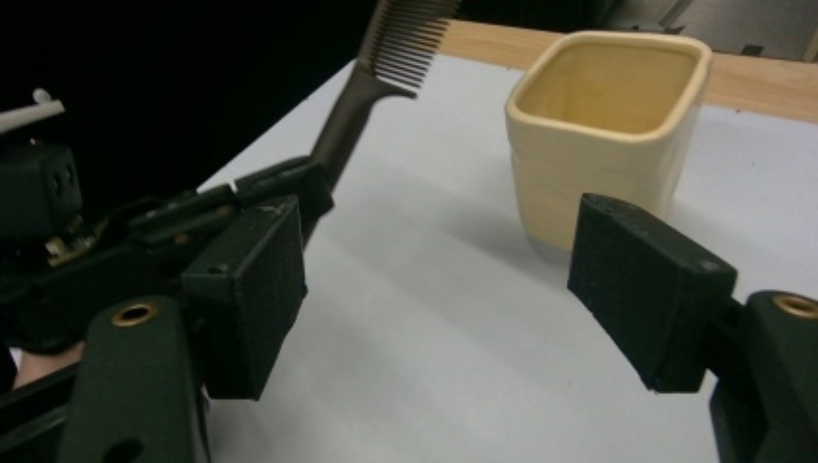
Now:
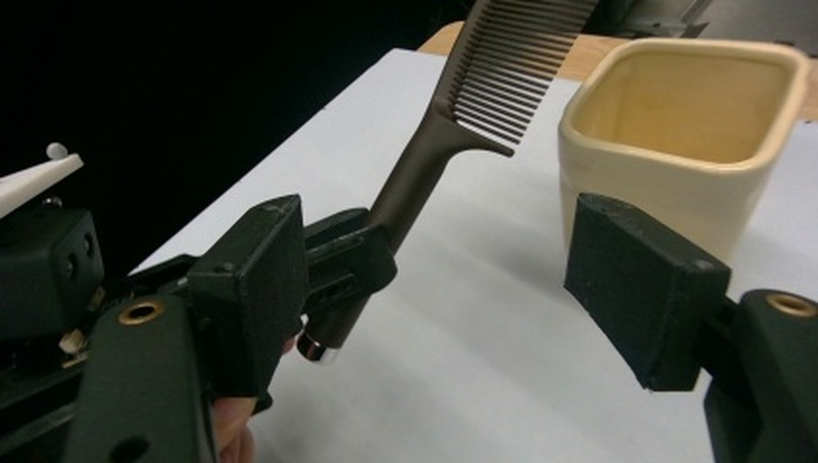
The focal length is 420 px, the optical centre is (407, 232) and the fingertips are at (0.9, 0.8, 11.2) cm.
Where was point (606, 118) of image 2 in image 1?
[554, 103]
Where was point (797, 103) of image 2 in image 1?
[699, 84]
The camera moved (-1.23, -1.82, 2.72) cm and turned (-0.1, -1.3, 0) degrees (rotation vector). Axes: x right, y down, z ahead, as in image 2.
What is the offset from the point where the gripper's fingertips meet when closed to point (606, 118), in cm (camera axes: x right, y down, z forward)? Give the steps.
Match in image 1: (554, 103)
Lens distortion: small
Without the rotation = (554, 103) rotated by (0.1, 1.3, 0) degrees = (565, 101)
Shift in x = 565 - 606 = -41 px
Pixels from centre = 565 - 407 = 158 px
Depth = (focal length * move right - pixels from centre * move ahead) / shift = (420 * (-1.23) - 158 * 2.72) / (-41) = (-516.6 - 429.76) / (-41) = -946.36 / (-41) = 23.1 cm
Right of the camera = (x - centre x) * depth / focal length = (606 - 407) * 23.1 / 420 = 10.9 cm
Down from the camera = (y - centre y) * depth / focal length = (118 - 232) * 23.1 / 420 = -6.3 cm
From the fingertips = (right, down, depth) - fingertips = (10.9, -6.3, 23.1) - (0.9, 0.8, 11.2) = (10.0, -7.1, 11.9) cm
Between the fingers? no
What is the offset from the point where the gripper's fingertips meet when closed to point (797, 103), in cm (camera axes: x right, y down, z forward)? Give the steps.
Match in image 1: (699, 84)
Lens distortion: small
Without the rotation = (699, 84) rotated by (0.1, 1.3, 0) degrees = (714, 81)
Shift in x = 714 - 797 = -83 px
Pixels from centre = 714 - 407 = 307 px
Depth = (focal length * move right - pixels from centre * move ahead) / shift = (420 * (-1.23) - 307 * 2.72) / (-83) = (-516.6 - 835.04) / (-83) = -1351.64 / (-83) = 16.3 cm
Right of the camera: about 15.3 cm
Down from the camera: about -5.1 cm
From the fingertips = (right, down, depth) - fingertips = (15.3, -5.1, 16.3) - (0.9, 0.8, 11.2) = (14.4, -5.9, 5.1) cm
Between the fingers? no
